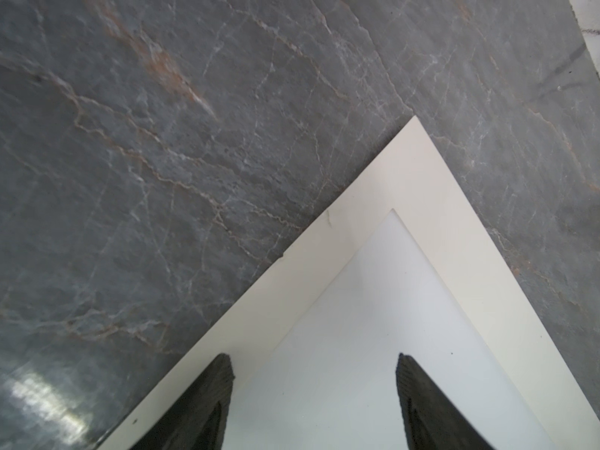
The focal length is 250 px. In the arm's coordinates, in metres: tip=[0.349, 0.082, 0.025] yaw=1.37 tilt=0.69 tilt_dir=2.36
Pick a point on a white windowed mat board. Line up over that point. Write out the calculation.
White windowed mat board: pixel (407, 182)
Going straight down, the gripper lands at: (291, 349)
Gap right in the picture: about 0.070 m
Gap up in the picture: about 0.078 m
Picture right, in the arm's axes = (cos(yaw), sin(yaw)) = (cos(1.37), sin(1.37)) = (0.199, 0.980)
Picture up, in the arm's axes = (-sin(yaw), cos(yaw)) = (-0.980, 0.199)
Move = gap right * picture right + gap up * picture up = 0.070 * (0.199, 0.980) + 0.078 * (-0.980, 0.199) = (-0.063, 0.084) m
Target = tip + move = (0.349, 0.082) + (-0.063, 0.084) = (0.286, 0.166) m
Length of the move = sqrt((-0.063)^2 + 0.084^2) = 0.105 m
Lined up before moving (within 0.02 m)? 0.105 >= 0.02, so no
